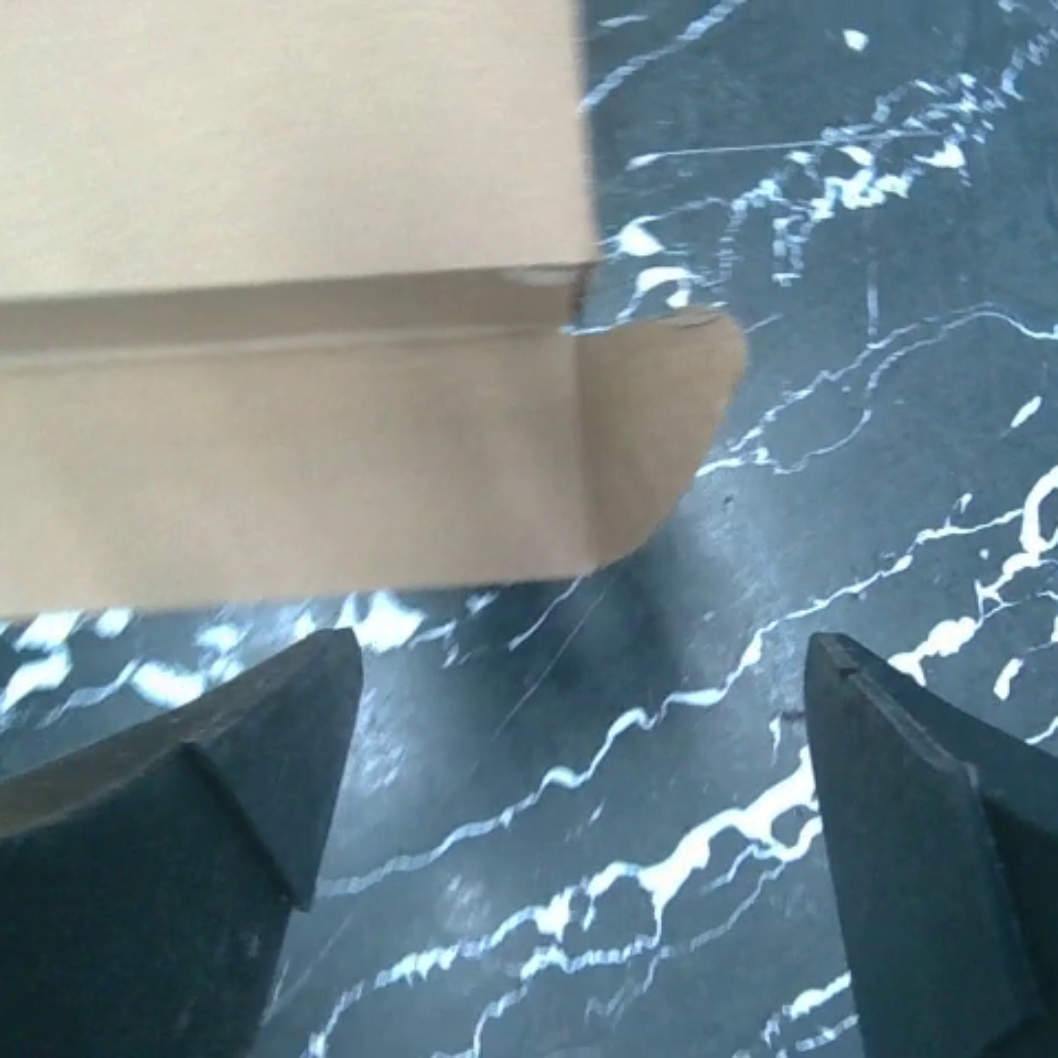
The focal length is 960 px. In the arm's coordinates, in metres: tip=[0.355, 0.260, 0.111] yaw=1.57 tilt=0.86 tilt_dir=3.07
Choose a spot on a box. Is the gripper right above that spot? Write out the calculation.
Box: at (139, 263)
Where the gripper would land: (562, 605)
Error right in the picture ≈ -0.075 m
Error up in the picture ≈ 0.066 m
Picture right, in the arm's axes = (cos(yaw), sin(yaw)) = (cos(1.57), sin(1.57)) = (0.001, 1.000)
Picture up, in the arm's axes = (-sin(yaw), cos(yaw)) = (-1.000, 0.001)
Move = error right × picture right + error up × picture up = -0.075 × (0.001, 1.000) + 0.066 × (-1.000, 0.001) = (-0.066, -0.075) m
Target = tip + move = (0.355, 0.260) + (-0.066, -0.075) = (0.289, 0.185) m
Length of the move = √((-0.066)² + (-0.075)²) = 0.100 m
Lined up (within 0.02 m)? 0.100 ≥ 0.02, so no
